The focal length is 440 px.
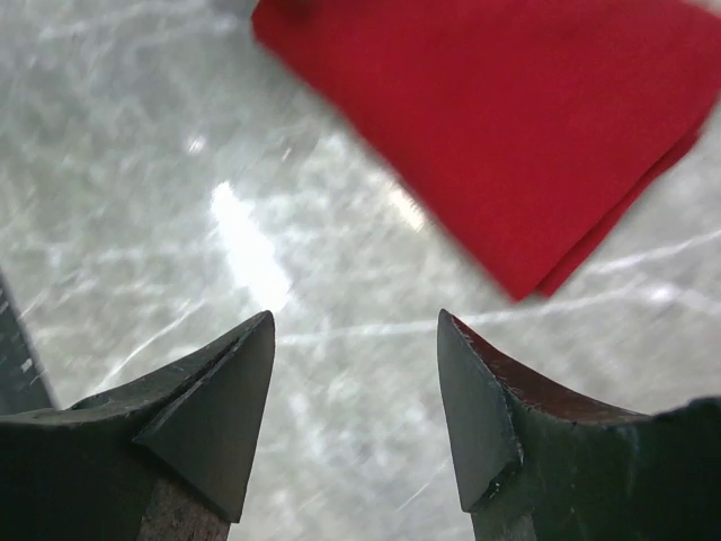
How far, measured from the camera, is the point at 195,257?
0.339 metres

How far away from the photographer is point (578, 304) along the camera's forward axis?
0.994ft

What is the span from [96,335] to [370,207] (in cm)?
23.6

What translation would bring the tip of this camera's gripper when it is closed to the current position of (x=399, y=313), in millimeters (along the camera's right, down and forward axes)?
(27, 14, 168)

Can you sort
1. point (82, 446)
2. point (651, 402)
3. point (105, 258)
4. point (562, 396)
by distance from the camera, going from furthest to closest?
point (105, 258), point (651, 402), point (562, 396), point (82, 446)

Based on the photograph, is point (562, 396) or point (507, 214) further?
point (507, 214)

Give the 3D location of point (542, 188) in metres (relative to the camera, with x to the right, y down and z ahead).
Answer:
(0.120, -0.055, 0.306)

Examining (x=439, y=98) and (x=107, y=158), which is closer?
(x=439, y=98)

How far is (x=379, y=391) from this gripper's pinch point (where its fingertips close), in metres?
0.179

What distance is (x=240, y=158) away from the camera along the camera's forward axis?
0.342 metres

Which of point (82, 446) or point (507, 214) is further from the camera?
point (507, 214)

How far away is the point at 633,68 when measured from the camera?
0.307 m

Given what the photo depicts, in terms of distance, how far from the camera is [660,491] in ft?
0.128

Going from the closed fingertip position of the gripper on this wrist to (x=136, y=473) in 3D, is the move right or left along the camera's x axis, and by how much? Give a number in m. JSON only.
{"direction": "left", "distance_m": 0.028}

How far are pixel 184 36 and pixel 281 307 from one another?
0.235 m

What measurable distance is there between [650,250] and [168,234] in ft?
1.155

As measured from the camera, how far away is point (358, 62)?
1.059ft

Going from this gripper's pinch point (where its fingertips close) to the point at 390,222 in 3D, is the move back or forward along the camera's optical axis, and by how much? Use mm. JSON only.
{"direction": "forward", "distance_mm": 174}

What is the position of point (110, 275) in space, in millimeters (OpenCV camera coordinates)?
(-204, 6, 347)

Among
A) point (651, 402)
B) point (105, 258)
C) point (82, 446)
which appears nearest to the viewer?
point (82, 446)

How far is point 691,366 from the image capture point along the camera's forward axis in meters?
0.291

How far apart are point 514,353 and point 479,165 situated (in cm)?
13.3

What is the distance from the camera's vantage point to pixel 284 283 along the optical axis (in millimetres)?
329

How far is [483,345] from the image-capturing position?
0.113 metres

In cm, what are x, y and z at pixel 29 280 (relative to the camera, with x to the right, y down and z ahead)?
(-27.6, 1.0, 35.6)

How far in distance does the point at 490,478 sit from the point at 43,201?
0.414 metres

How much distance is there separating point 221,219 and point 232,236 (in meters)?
0.016
